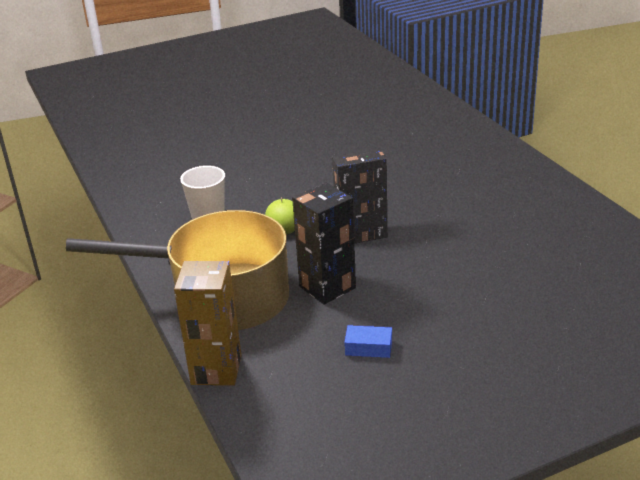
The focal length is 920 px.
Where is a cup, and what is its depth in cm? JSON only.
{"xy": [204, 190], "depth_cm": 171.7}
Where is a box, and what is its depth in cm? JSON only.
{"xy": [208, 322], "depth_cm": 135.7}
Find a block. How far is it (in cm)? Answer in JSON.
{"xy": [368, 341], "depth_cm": 145.3}
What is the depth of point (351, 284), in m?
1.604
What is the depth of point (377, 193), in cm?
168.6
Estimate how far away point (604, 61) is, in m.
3.898
